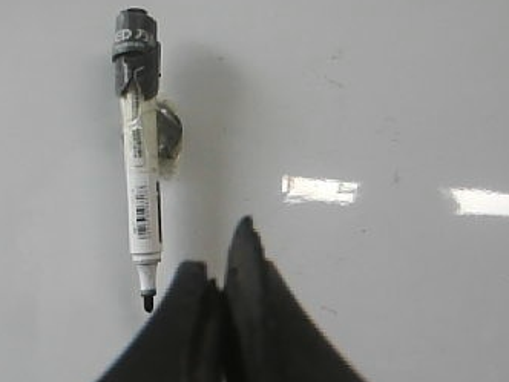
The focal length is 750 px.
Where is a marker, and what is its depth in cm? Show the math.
Position in the image: (134, 45)
Opposite edges: (136, 8), (138, 278)
Apparent span = √((138 - 136)² + (278 - 8)²) = 270 px
Physical span ≈ 12.2 cm
Depth = focal length · physical span / apparent span = 750 · 12.2 / 270 = 33.9 cm
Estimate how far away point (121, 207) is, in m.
0.357
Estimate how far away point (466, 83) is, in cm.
36.4
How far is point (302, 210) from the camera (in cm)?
35.6
